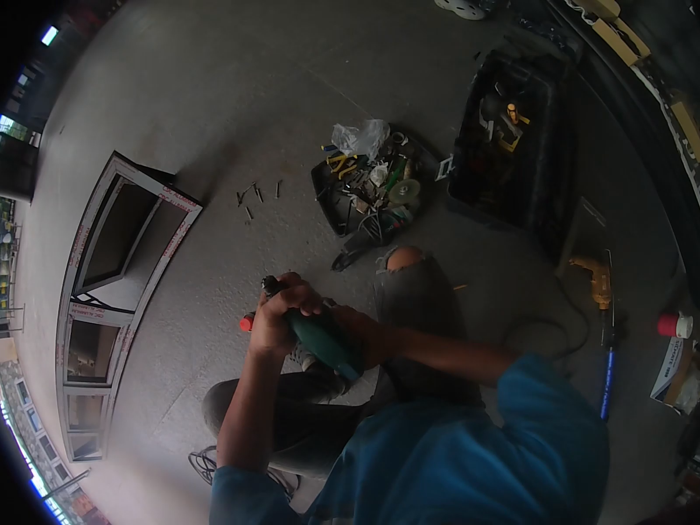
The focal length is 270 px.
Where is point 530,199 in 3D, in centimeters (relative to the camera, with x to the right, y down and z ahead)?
(48.8, -17.9, 59.9)

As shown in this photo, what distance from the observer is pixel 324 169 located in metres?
0.792

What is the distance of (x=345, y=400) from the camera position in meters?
0.784

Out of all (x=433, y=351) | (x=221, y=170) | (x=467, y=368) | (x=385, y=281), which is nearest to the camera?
(x=467, y=368)

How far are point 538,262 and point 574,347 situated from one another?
0.390 m

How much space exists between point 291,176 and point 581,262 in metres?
1.053

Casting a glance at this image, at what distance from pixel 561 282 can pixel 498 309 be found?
0.267m

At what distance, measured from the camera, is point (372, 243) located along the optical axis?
72.3 centimetres

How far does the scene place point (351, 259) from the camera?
2.423 feet

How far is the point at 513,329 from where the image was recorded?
2.431 ft

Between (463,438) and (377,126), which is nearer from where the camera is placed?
(463,438)

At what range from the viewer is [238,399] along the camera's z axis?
31.0 centimetres

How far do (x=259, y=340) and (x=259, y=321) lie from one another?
3.0 centimetres

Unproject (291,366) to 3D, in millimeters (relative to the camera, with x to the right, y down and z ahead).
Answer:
(-197, 331, 806)

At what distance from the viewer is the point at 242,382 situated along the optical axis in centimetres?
32.0

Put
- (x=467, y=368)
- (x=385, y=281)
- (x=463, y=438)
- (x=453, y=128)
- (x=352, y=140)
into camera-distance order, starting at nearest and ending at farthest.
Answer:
(x=463, y=438) < (x=467, y=368) < (x=385, y=281) < (x=352, y=140) < (x=453, y=128)

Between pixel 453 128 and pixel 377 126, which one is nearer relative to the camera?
pixel 377 126

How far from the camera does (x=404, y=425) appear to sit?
33.5 cm

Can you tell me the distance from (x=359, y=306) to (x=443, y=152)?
550mm

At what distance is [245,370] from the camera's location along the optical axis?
1.052ft

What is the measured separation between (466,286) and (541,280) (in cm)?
28.6

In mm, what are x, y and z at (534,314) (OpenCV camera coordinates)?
(610, 175, 728)

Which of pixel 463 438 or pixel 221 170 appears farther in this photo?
pixel 221 170
